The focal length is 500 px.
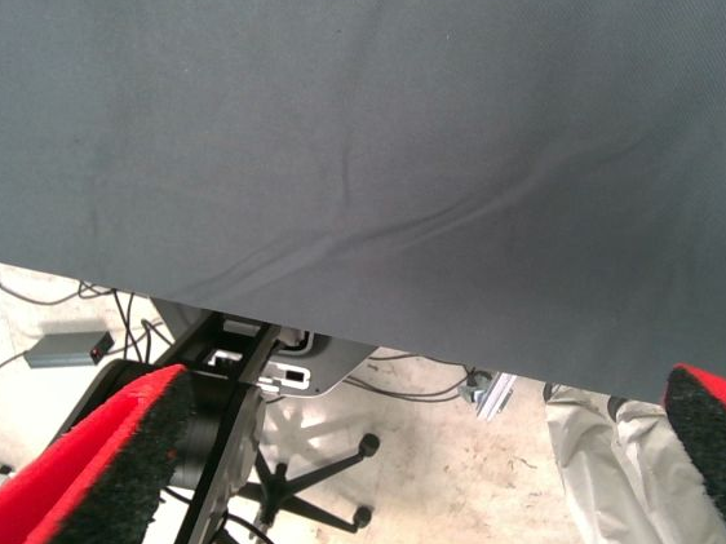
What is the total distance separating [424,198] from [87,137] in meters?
0.155

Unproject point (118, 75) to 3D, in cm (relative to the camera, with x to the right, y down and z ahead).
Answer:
(-10.3, -8.3, 21.2)

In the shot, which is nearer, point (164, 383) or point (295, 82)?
point (164, 383)

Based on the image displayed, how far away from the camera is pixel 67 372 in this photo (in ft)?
5.013

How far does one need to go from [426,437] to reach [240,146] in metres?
1.534

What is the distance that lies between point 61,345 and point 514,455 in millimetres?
1434

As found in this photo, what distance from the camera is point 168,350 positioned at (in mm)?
686

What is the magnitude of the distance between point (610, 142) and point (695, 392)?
14.7 centimetres

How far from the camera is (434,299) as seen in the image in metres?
0.254

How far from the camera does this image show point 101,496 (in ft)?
0.224

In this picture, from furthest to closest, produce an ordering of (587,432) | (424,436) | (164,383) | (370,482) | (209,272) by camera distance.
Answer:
(370,482), (424,436), (587,432), (209,272), (164,383)

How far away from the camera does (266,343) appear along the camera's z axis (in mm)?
795

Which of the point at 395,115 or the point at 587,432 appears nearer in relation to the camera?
the point at 395,115

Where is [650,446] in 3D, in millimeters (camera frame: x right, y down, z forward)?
(710, 431, 1190)

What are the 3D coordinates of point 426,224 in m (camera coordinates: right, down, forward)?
(0.030, -0.022, 0.232)

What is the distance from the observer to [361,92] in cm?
20.5

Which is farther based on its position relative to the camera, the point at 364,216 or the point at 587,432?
the point at 587,432

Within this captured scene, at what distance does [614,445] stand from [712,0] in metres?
1.250

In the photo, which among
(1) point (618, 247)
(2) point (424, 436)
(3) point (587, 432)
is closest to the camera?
(1) point (618, 247)

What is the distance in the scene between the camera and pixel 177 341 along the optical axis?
2.357 feet

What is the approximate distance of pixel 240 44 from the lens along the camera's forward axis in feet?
0.658

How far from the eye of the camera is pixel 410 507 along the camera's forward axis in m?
1.806

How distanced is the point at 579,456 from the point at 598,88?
1194mm
